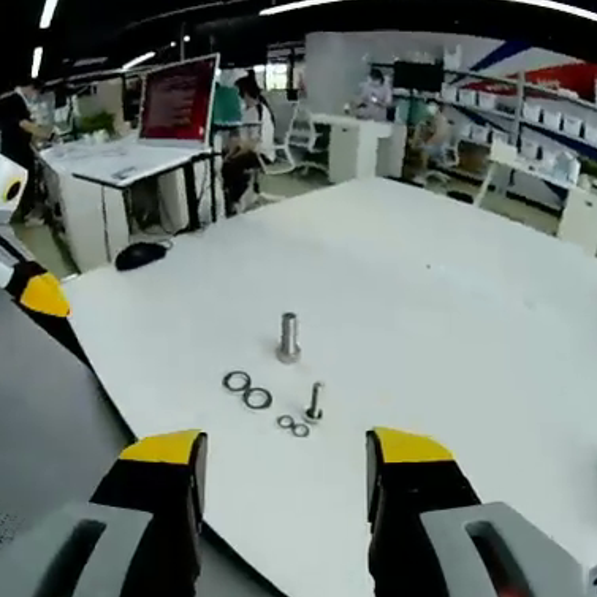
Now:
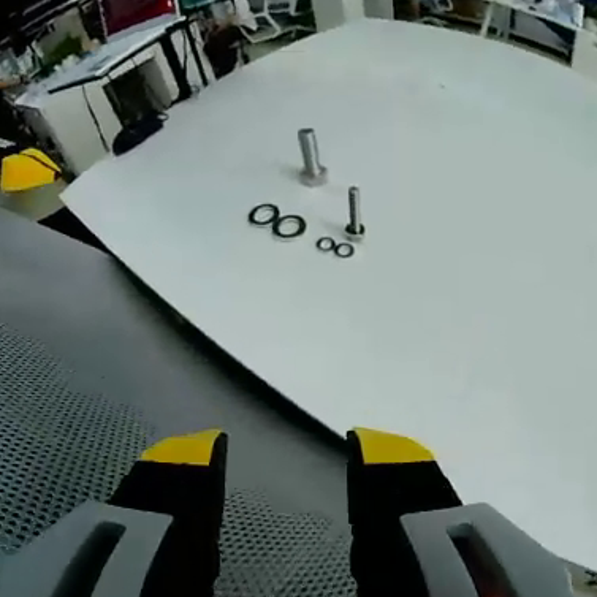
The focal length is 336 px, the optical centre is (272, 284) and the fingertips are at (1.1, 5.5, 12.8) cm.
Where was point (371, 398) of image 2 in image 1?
[308, 565]
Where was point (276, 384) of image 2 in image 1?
[221, 533]
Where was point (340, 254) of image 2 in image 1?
[296, 433]
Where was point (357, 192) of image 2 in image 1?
[320, 388]
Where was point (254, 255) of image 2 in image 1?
[221, 418]
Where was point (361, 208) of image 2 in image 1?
[322, 399]
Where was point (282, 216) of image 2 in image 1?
[253, 387]
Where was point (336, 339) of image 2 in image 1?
[279, 507]
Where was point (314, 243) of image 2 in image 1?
[275, 418]
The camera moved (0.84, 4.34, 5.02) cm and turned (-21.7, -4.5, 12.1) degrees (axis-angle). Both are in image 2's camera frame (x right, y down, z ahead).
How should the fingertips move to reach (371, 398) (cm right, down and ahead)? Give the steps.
Match in image 1: (308, 565)
Lens distortion: too large to triangulate
Depth ~ 22.9 cm
Right of the camera ~ 7.2 cm
Down from the camera ~ 8.3 cm
Offset = (right, down, depth) - fingertips = (7.2, 8.3, 22.9) - (1.1, 5.5, 12.8) = (6.1, 2.8, 10.1) cm
Between the fingers? no
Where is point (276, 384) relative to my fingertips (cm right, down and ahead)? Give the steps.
Match in image 1: (221, 533)
Lens distortion: too large to triangulate
Depth ~ 25.2 cm
Right of the camera ~ 0.3 cm
Down from the camera ~ 7.7 cm
Offset = (right, down, depth) - fingertips = (0.3, 7.7, 25.2) - (1.1, 5.5, 12.8) = (-0.8, 2.2, 12.4) cm
Between the fingers? no
